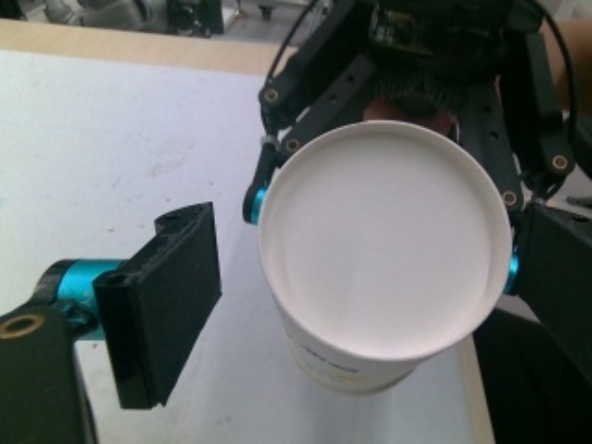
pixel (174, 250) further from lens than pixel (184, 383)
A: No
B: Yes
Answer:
A: No
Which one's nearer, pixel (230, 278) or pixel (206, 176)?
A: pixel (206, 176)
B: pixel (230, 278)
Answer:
B: pixel (230, 278)
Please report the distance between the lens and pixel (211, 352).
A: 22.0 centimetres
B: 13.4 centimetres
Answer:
A: 22.0 centimetres
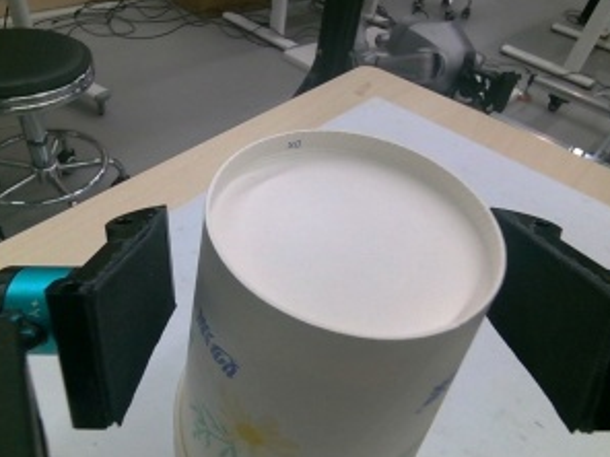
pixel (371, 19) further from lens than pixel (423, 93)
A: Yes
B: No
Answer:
A: Yes
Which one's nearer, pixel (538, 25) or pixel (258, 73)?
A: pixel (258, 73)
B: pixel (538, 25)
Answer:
A: pixel (258, 73)
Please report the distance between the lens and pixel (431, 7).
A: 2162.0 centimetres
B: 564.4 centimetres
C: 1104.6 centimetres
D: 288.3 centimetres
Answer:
D: 288.3 centimetres
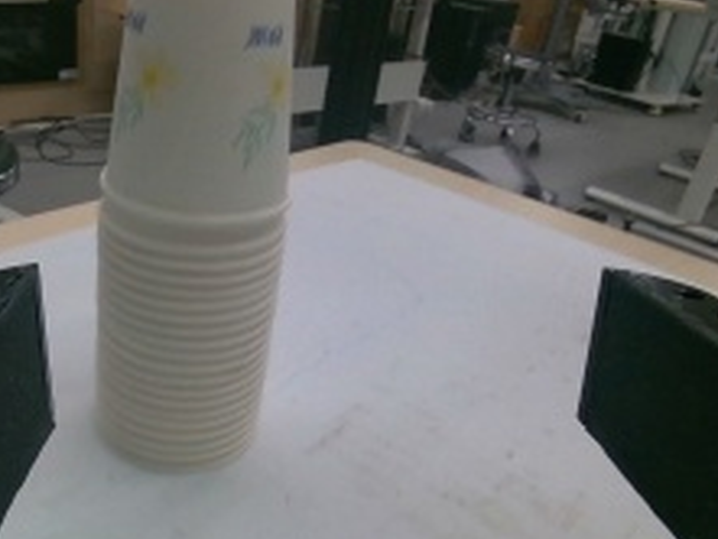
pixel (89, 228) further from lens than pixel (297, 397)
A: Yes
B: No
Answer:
A: Yes
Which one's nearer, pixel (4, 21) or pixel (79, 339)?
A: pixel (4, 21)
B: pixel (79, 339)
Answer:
B: pixel (79, 339)
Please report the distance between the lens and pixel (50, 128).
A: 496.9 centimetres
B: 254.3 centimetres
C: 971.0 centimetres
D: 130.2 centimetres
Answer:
B: 254.3 centimetres
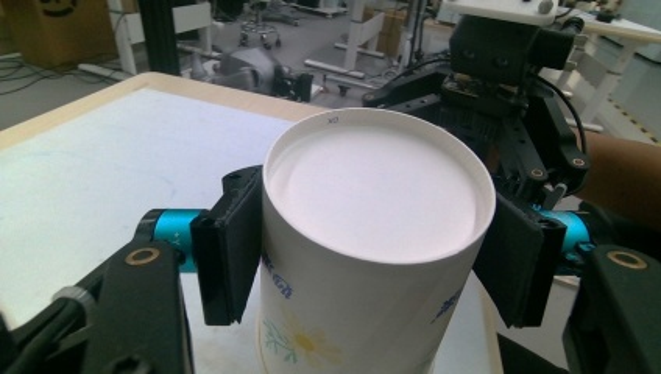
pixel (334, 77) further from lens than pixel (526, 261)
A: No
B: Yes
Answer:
B: Yes
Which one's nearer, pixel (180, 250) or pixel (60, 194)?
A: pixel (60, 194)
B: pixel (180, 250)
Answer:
B: pixel (180, 250)
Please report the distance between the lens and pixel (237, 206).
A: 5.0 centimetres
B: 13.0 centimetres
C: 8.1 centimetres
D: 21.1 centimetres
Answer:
C: 8.1 centimetres
